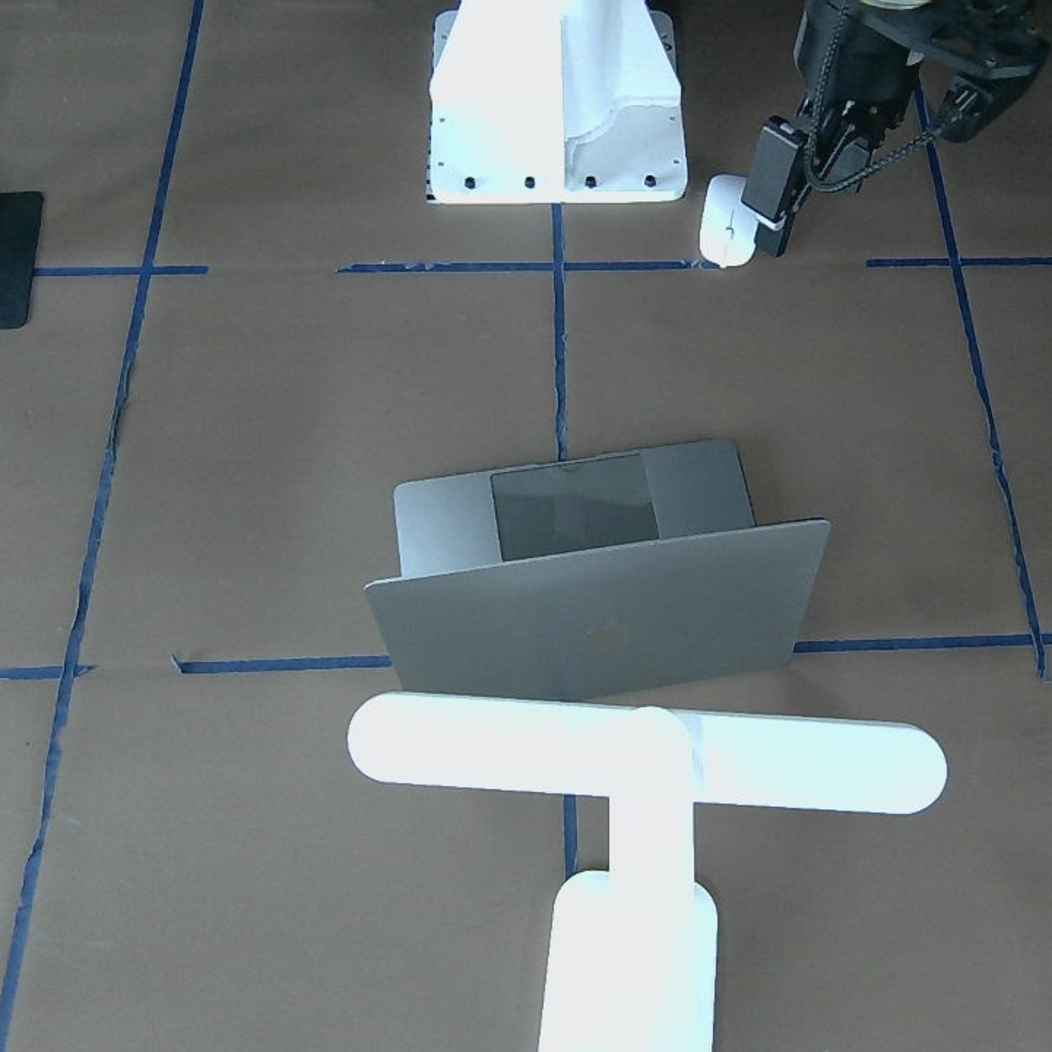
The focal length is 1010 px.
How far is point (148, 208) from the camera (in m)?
1.008
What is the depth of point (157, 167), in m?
1.019
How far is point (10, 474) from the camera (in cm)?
88.3
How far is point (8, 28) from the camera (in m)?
1.090
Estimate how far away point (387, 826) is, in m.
0.776
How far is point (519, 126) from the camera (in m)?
1.031
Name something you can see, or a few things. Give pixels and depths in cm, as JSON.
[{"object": "grey laptop", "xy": [631, 573], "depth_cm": 66.5}, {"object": "white desk lamp", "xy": [631, 953], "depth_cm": 42.2}]
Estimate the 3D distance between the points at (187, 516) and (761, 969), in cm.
60.3
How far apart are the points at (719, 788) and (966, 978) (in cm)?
41.3
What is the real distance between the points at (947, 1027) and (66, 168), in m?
1.119
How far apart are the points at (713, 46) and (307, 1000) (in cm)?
102.2
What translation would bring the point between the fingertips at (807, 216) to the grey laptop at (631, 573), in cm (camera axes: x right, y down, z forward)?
-12.1, 24.5, -3.3
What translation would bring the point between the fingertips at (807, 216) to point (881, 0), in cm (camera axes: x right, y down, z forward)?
1.3, -6.6, -15.8
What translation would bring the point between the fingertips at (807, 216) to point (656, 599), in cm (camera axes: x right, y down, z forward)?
-10.4, 26.5, -0.1
